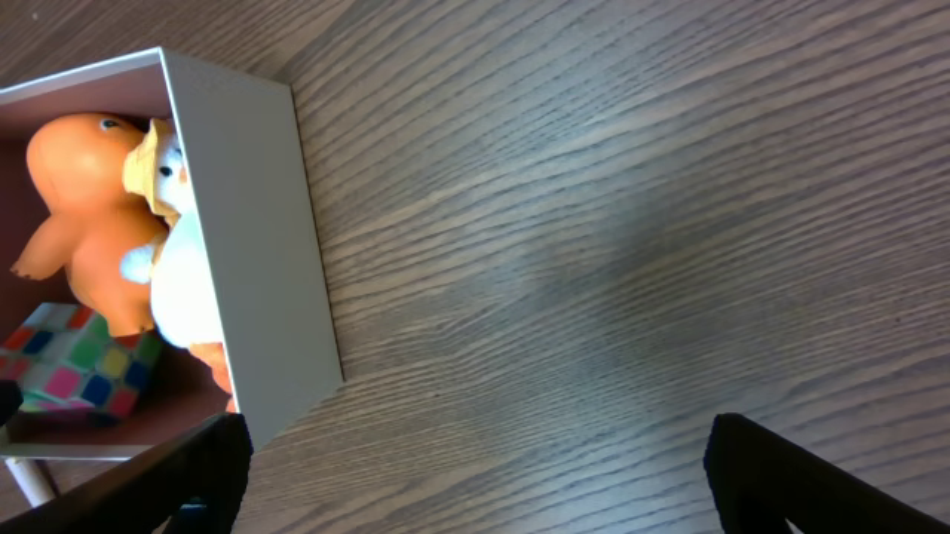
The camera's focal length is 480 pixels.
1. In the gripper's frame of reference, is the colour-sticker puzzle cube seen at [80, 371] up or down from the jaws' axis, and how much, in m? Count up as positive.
-0.104
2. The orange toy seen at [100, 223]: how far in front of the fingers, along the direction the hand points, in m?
0.187
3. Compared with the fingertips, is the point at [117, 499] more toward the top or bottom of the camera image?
bottom
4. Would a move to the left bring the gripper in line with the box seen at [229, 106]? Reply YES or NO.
YES
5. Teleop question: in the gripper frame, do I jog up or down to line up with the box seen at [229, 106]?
up
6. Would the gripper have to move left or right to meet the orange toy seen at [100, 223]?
left
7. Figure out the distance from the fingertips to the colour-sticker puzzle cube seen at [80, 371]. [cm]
29.9
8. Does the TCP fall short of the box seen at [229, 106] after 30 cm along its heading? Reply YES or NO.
NO
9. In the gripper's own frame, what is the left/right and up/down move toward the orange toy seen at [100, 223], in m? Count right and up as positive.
[-0.215, -0.021]
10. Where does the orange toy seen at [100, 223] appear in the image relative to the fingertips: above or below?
above
